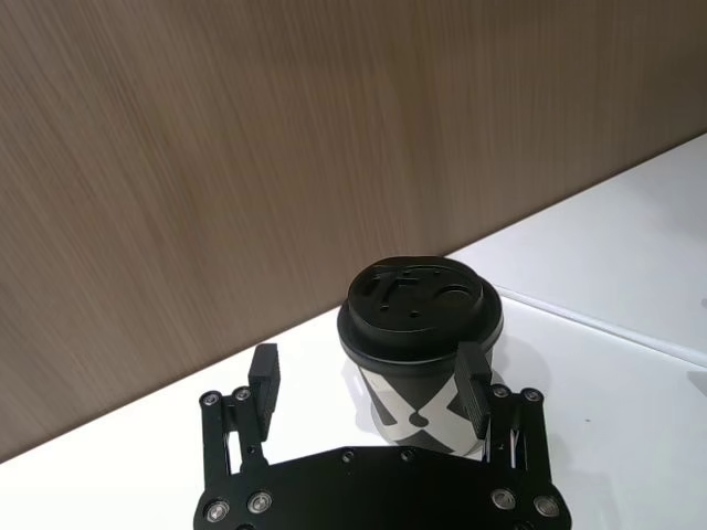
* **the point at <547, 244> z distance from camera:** 436 millimetres
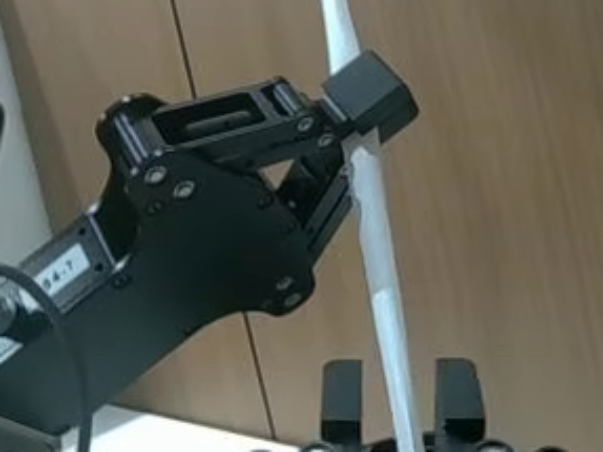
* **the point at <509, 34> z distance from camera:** 421 millimetres
